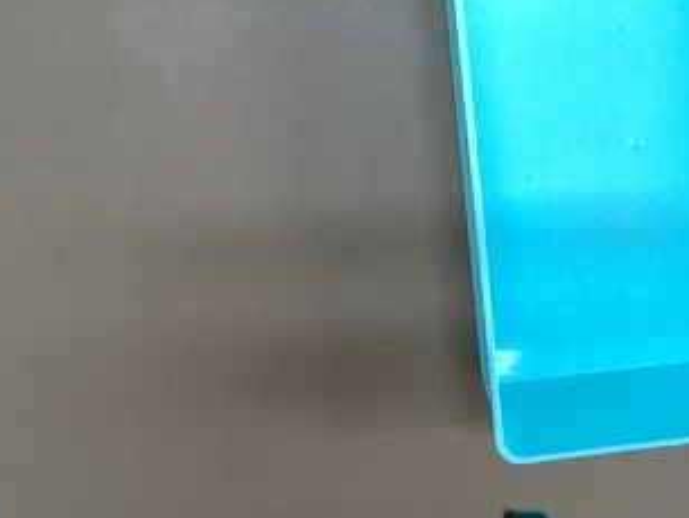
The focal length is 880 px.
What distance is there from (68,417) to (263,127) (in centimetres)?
24.0

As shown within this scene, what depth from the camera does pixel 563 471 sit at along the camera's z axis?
61.2 centimetres

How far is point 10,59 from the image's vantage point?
0.55 meters

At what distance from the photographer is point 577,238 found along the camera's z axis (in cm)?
57.6

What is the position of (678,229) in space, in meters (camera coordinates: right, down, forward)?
(0.217, -0.020, 0.575)

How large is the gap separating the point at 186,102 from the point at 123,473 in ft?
0.85

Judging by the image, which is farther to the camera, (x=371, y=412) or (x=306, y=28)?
(x=371, y=412)

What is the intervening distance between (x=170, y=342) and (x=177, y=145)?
0.13m

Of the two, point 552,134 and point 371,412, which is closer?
point 552,134

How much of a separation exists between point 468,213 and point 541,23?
0.434 ft

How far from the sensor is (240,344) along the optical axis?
0.59 meters

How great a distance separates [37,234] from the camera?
573 mm

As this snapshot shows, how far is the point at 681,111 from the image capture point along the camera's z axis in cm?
56.0

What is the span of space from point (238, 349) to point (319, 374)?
57mm

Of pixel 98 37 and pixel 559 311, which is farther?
pixel 559 311

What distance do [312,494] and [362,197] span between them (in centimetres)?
20.9

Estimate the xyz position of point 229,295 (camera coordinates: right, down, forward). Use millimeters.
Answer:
(-77, 24, 583)

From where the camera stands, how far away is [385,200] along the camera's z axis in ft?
1.87

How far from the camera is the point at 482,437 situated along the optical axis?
0.61m

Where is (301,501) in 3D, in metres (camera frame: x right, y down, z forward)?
(-0.030, 0.167, 0.614)

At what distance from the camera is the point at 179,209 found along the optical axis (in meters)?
0.57
